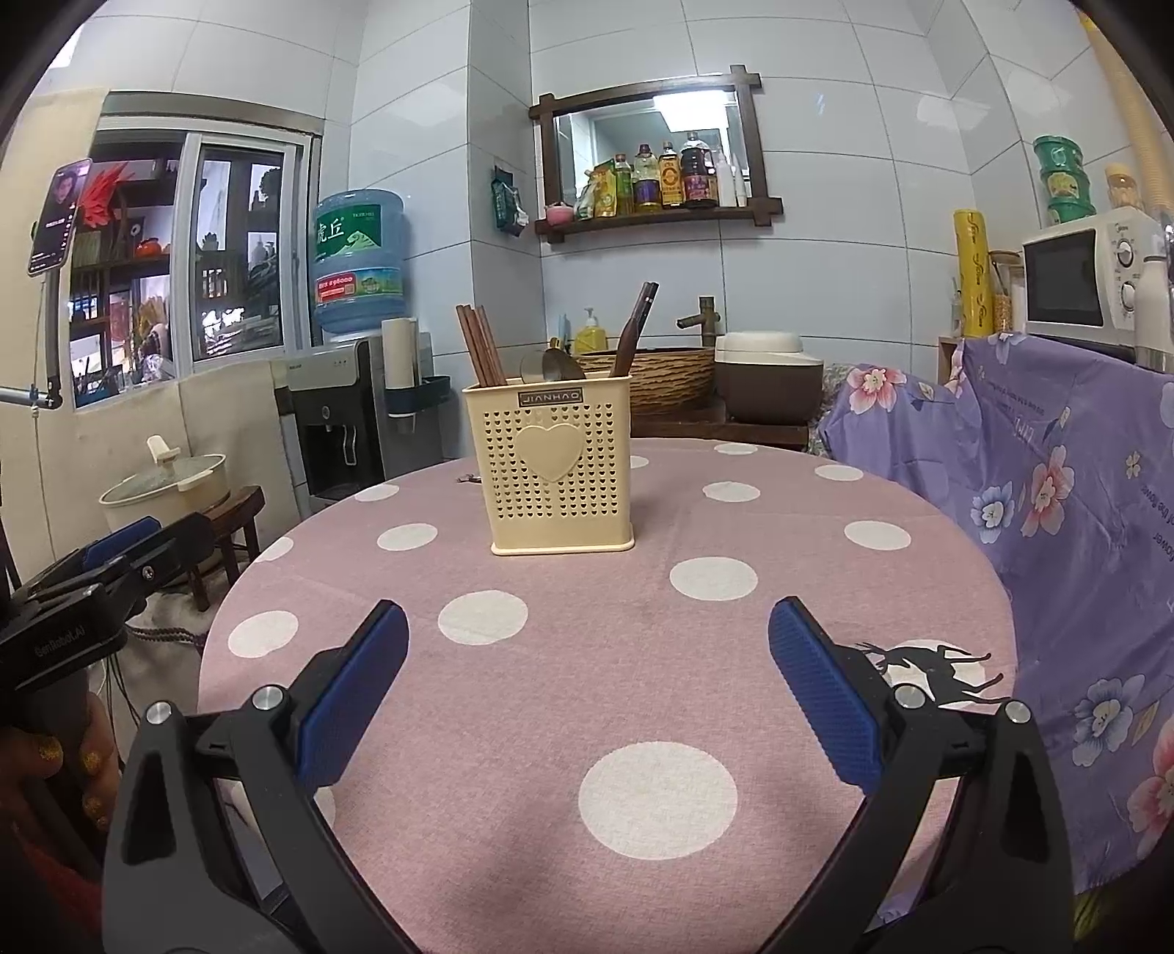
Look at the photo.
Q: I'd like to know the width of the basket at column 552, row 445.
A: 13.0 centimetres.
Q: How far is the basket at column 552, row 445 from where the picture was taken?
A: 37.5 centimetres.
